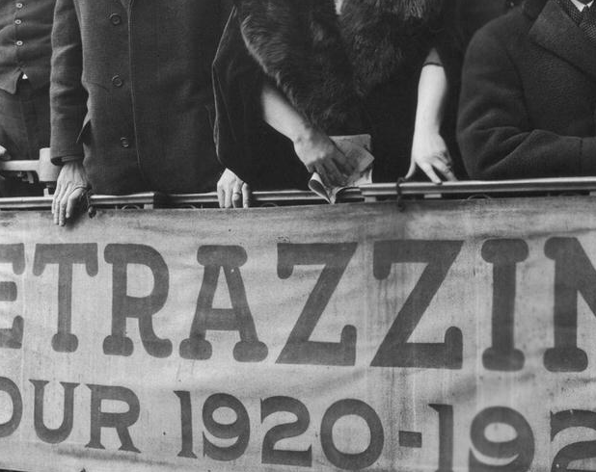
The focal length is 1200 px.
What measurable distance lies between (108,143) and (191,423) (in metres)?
1.42

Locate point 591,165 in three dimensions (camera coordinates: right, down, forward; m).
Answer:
(1.06, -0.25, 4.25)

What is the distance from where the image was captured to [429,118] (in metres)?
4.69

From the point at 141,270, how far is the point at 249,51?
1.03 metres

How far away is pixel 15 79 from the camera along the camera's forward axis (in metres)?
6.15

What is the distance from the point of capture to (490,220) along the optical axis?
401 centimetres

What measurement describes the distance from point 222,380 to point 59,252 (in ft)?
3.51

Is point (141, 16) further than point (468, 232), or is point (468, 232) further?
point (141, 16)

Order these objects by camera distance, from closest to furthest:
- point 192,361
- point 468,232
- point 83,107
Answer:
point 468,232 → point 192,361 → point 83,107

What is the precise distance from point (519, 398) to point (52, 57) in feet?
9.91

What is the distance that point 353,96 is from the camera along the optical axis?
4861 millimetres

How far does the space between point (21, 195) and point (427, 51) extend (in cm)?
259

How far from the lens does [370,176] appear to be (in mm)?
4834

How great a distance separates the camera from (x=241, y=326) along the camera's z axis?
15.4 feet

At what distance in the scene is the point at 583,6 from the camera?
4.41m

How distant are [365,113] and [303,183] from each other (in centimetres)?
45

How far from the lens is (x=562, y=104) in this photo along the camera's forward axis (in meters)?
4.35

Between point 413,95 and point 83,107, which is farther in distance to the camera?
point 83,107

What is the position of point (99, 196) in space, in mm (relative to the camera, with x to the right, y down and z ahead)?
(-874, -180, 5454)

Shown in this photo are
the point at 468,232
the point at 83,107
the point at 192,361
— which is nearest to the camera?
the point at 468,232

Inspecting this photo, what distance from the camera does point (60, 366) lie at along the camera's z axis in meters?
5.31

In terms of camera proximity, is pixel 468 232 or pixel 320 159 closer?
pixel 468 232

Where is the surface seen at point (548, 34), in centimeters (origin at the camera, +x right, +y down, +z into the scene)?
(94, -76, 442)
